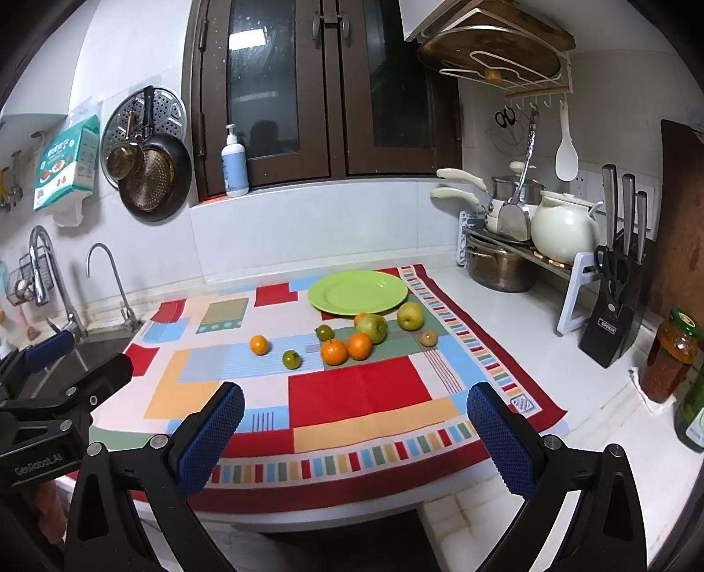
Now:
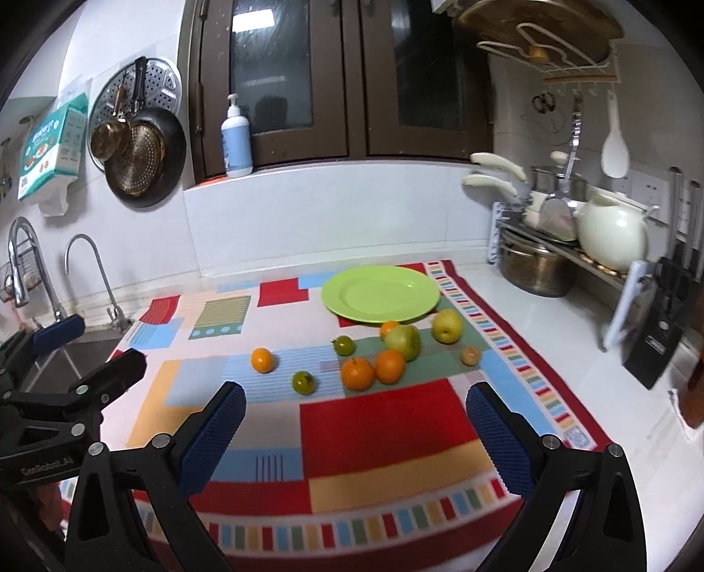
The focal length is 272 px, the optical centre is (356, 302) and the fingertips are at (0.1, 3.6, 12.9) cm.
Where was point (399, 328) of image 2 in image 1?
[367, 317]
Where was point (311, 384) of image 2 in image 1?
[297, 360]
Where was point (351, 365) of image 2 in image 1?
[328, 345]
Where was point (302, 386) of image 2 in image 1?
[290, 361]
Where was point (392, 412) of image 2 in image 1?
[361, 380]
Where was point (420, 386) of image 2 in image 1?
[384, 362]
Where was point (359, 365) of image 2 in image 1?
[335, 345]
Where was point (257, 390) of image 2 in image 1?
[255, 367]
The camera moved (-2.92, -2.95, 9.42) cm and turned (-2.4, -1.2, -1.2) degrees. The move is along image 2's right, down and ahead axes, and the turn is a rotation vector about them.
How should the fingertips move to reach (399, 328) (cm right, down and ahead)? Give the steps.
Same point in image 1: (367, 317)
Lens distortion: small
Corrected for the turn = (367, 317) rotated by (2.4, 1.2, 1.2) degrees = (372, 306)
Disparity in x = 372 − 399 = -27 px
Pixels from centre = 372 − 356 = 16 px
Depth = (focal length × move right − pixels from centre × move ahead) / disparity = (272 × (-2.92) − 16 × 9.42) / (-27) = (-794.24 − 150.72) / (-27) = -944.96 / (-27) = 35.0 cm
Right of the camera = (x − centre x) × depth / focal length = (399 − 356) × 35.0 / 272 = 5.5 cm
Down from the camera = (y − centre y) × depth / focal length = (328 − 302) × 35.0 / 272 = 3.3 cm
Offset = (right, down, depth) − fingertips = (5.5, 3.3, 35.0) − (0.1, 3.6, 12.9) = (5.4, -0.3, 22.1) cm
If I closed now, would that point be between the fingertips? no
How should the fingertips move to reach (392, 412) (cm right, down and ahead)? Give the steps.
Same point in image 1: (361, 380)
Lens distortion: too large to triangulate
Depth by eye ≈ 29.1 cm
Right of the camera ≈ 4.2 cm
Down from the camera ≈ 12.6 cm
Offset = (right, down, depth) − fingertips = (4.2, 12.6, 29.1) − (0.1, 3.6, 12.9) = (4.1, 9.0, 16.2) cm
If I closed now, would that point be between the fingertips? no
